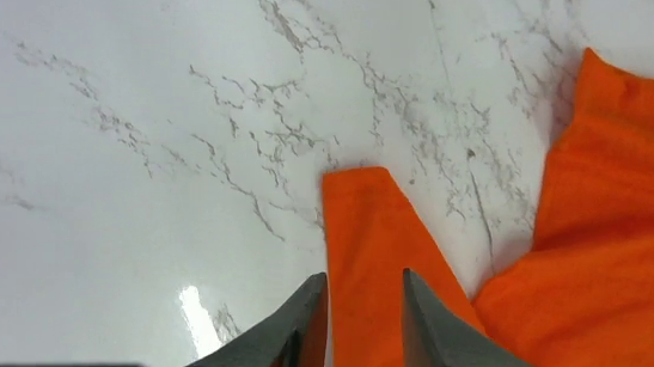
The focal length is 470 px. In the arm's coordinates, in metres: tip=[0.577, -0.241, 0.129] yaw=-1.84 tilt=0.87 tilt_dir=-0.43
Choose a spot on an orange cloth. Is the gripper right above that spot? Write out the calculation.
Orange cloth: at (628, 283)
Spot straight below the gripper: (331, 254)
Offset right in the picture ≈ 0.176 m
Offset up in the picture ≈ -0.021 m
Picture right, in the arm's axes = (cos(yaw), sin(yaw)) = (cos(-1.84), sin(-1.84)) = (-0.266, -0.964)
Picture up, in the arm's axes = (-sin(yaw), cos(yaw)) = (0.964, -0.266)
Move = offset right · picture right + offset up · picture up = 0.176 · (-0.266, -0.964) + (-0.021) · (0.964, -0.266) = (-0.067, -0.164) m
Goal = tip + move = (0.577, -0.241) + (-0.067, -0.164) = (0.510, -0.405) m
Length of the move = √((-0.067)² + (-0.164)²) = 0.177 m
Lined up (within 0.02 m)? 0.177 ≥ 0.02, so no
